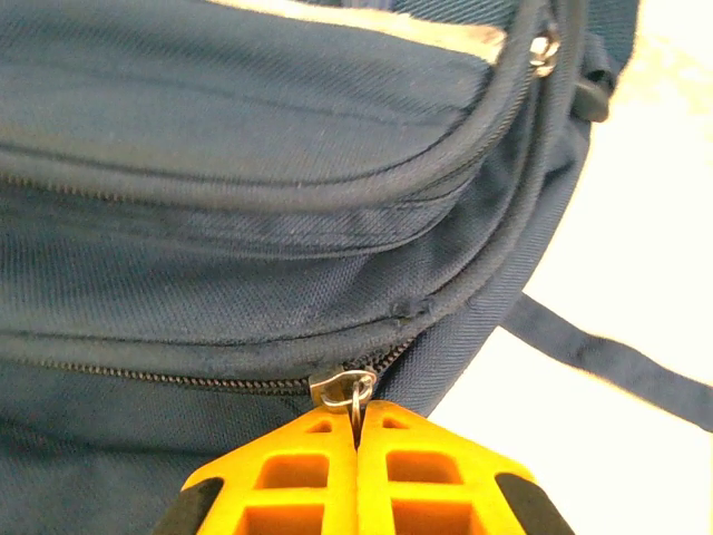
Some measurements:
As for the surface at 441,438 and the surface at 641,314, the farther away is the surface at 641,314.
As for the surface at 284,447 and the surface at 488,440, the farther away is the surface at 488,440.
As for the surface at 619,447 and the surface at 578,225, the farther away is the surface at 578,225.
